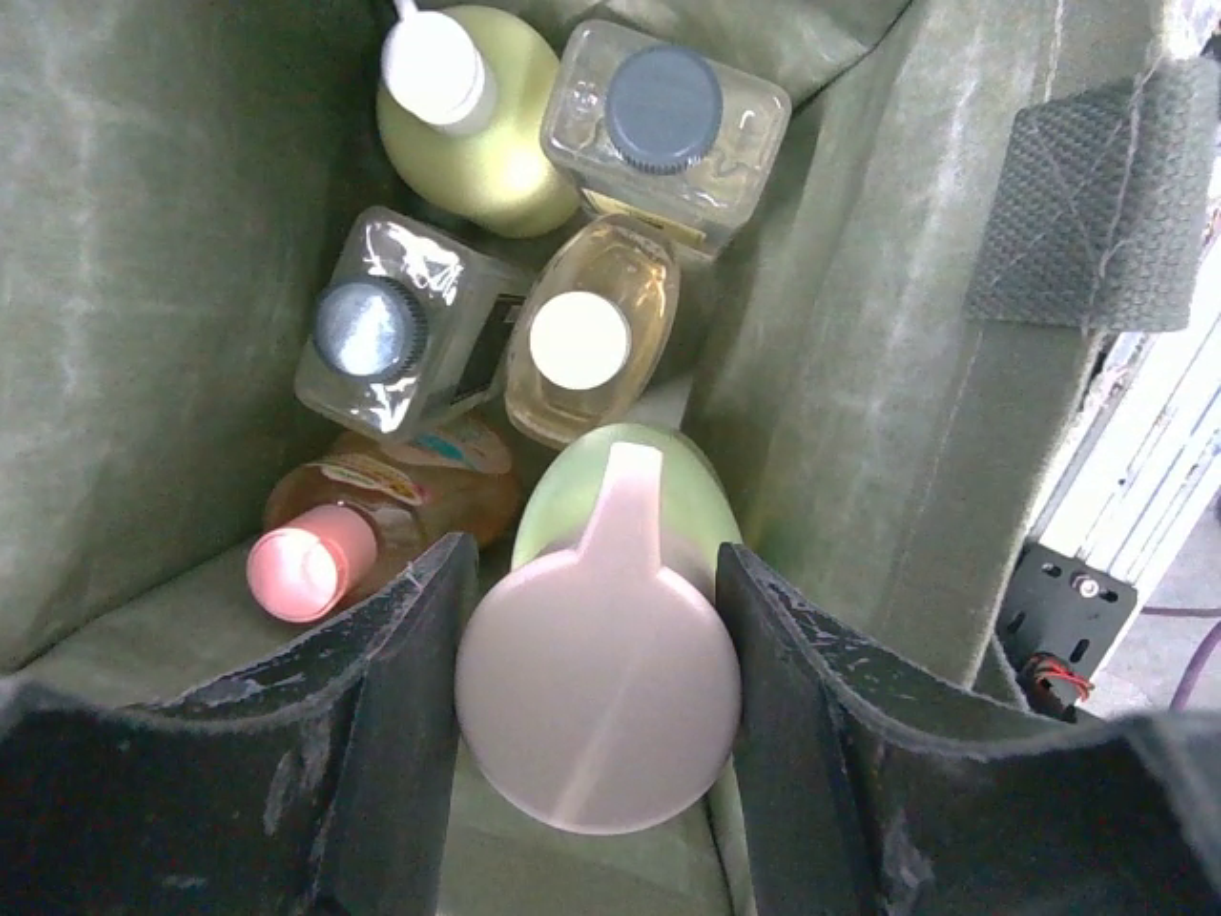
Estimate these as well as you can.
So how far away from us is the green pump bottle at <620, 489> in this picture in centimeters? Reply in plain English. It may not be in the frame, in which case answer 'NOT_FOUND'.
11.0 cm.
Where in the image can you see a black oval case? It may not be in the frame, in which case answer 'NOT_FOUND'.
NOT_FOUND
Find an orange bottle and give the pixel. It may not be in the frame, in which case answer 'NOT_FOUND'.
<361, 525>
Is there an amber bottle in view? Write 1 for yes and 0 for no.
1
Locate a yellow-green bottle with one point. It may not be in the frame, in which case answer 'NOT_FOUND'.
<477, 124>
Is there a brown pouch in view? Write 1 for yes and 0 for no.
0
